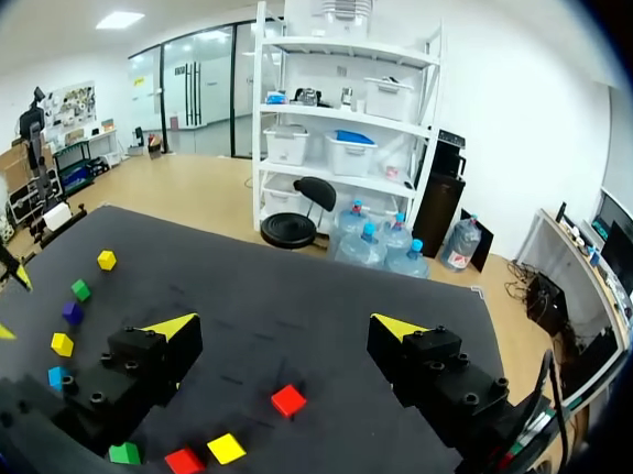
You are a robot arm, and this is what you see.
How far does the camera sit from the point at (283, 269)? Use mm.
approx. 446 mm
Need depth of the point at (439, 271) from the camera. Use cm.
approx. 164.5 cm
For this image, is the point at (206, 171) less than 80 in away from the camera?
no
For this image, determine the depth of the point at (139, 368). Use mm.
approx. 49 mm
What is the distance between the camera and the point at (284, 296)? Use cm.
approx. 39.2 cm
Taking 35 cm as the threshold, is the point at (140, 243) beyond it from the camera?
yes
